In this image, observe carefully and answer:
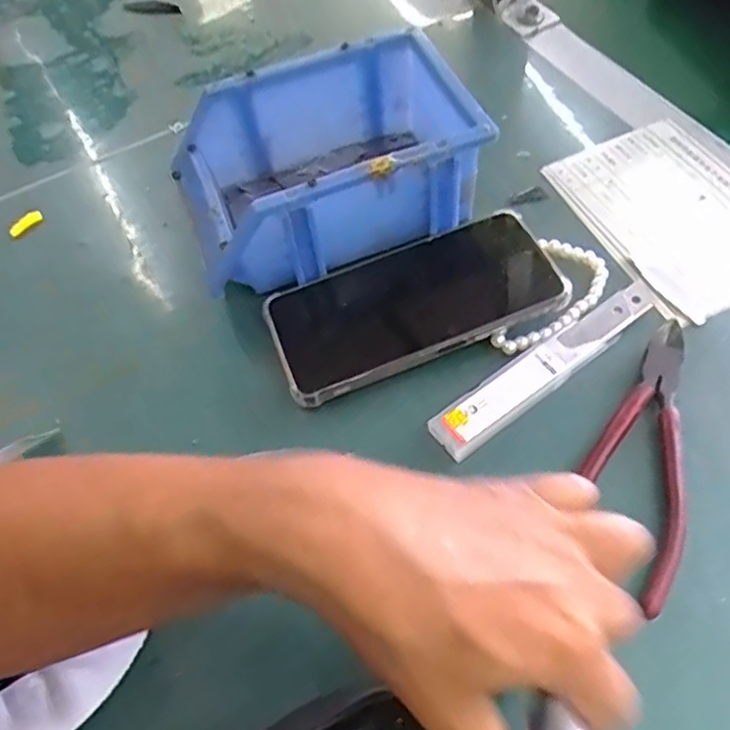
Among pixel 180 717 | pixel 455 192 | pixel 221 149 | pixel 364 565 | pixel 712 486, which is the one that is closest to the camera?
pixel 364 565

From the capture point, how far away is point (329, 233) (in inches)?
14.97

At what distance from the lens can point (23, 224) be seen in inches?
18.30

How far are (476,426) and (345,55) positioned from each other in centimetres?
25.5

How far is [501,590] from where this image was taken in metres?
0.18

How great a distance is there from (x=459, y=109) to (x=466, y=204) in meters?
0.06

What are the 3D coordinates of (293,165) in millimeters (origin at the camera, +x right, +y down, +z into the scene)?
(-51, -142, 467)

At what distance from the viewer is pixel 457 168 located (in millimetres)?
367

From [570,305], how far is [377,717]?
0.24 m

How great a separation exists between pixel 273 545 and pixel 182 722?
0.16 m

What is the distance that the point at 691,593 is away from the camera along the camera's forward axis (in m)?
0.29

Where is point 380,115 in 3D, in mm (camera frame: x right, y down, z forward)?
(11, -177, 464)

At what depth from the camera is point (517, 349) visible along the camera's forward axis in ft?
1.20

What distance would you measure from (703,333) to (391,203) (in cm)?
19.2

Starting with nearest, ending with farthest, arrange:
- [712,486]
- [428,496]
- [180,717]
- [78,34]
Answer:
[428,496] < [180,717] < [712,486] < [78,34]

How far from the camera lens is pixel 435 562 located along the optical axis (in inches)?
6.98

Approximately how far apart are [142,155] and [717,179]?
1.366ft

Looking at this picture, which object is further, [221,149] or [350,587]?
[221,149]

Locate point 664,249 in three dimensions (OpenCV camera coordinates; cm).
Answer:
(18.4, -7.1, 40.2)

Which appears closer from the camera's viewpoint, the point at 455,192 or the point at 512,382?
the point at 512,382

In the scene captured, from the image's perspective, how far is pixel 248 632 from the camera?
0.30 meters

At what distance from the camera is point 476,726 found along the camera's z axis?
19.4cm

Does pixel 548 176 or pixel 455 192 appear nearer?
pixel 455 192
